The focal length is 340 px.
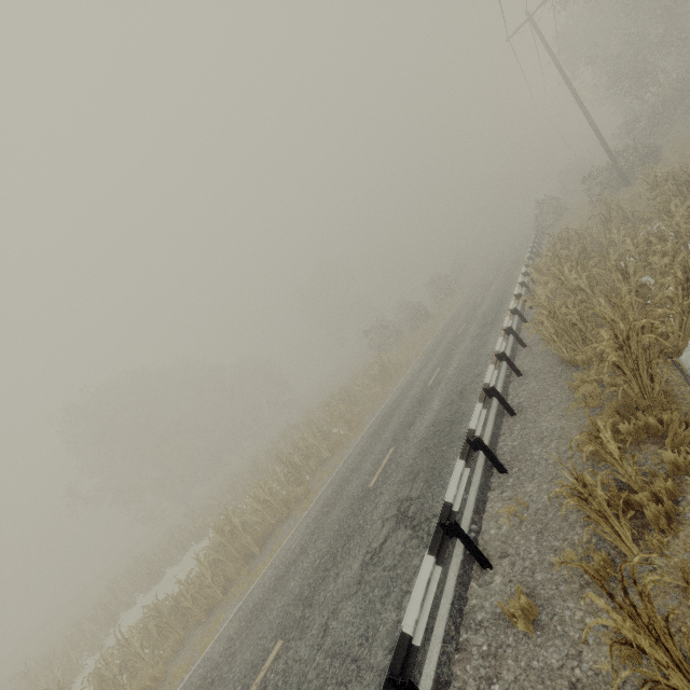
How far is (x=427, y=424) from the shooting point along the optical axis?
10875 mm

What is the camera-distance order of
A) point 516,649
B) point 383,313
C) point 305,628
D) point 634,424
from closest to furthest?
point 516,649
point 634,424
point 305,628
point 383,313

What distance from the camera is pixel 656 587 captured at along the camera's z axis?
11.5 ft

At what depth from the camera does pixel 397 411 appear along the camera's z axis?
14.5m

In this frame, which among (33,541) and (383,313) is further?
(33,541)

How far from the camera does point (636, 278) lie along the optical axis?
303 inches

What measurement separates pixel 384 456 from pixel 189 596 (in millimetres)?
7389

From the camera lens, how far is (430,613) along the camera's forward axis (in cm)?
489

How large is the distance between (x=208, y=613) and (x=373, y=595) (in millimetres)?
8128

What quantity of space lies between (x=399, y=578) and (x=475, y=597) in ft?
4.89

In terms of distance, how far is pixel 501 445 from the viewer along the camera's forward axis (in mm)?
7465

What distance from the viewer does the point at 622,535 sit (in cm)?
388

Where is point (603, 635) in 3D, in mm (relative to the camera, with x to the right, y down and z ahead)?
(2598, 2923, 3471)

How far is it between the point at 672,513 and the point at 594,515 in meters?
0.91

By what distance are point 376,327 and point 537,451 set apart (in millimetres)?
31155

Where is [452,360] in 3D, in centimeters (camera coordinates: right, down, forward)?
(475, 69, 1527)

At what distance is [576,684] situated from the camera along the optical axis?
3.30 m

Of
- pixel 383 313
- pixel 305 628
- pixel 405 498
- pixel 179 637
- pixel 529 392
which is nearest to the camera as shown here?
pixel 305 628

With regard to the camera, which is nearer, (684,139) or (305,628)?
(305,628)

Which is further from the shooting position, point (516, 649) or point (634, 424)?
point (634, 424)
